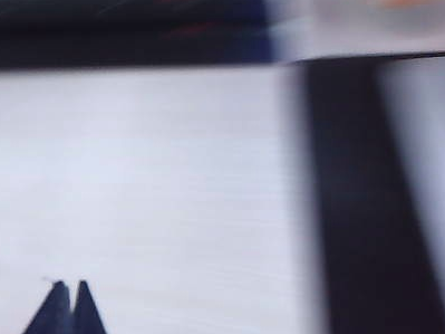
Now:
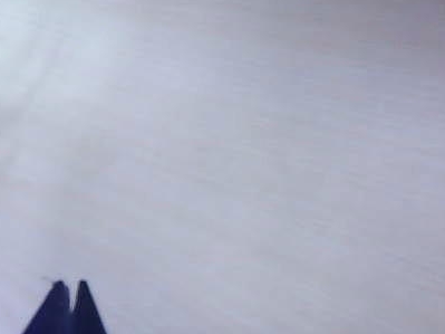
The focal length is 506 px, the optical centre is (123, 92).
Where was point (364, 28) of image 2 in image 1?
[166, 115]
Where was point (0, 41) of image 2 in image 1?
out of view
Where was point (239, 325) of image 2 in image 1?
out of view
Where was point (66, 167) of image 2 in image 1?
out of view
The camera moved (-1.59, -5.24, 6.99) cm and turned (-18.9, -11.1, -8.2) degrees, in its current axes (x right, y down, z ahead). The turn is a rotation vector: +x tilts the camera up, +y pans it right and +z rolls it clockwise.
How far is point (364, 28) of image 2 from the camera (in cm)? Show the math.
Match in image 1: (166, 115)
Lens distortion: small
With the camera's turn undone = (166, 115) rotated by (18.9, 11.1, 8.2) degrees = (281, -44)
Shift in x = 281 - 364 = -83 px
Pixels from centre = 281 - 123 = 158 px
Depth = (focal length * move right - pixels from centre * move ahead) / shift = (506 * (-1.59) - 158 * 6.99) / (-83) = (-804.54 - 1104.42) / (-83) = -1908.96 / (-83) = 23.0 cm
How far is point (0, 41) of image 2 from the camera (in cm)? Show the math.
Match in image 1: out of view, so can't triangulate
Depth ≈ 30.3 cm
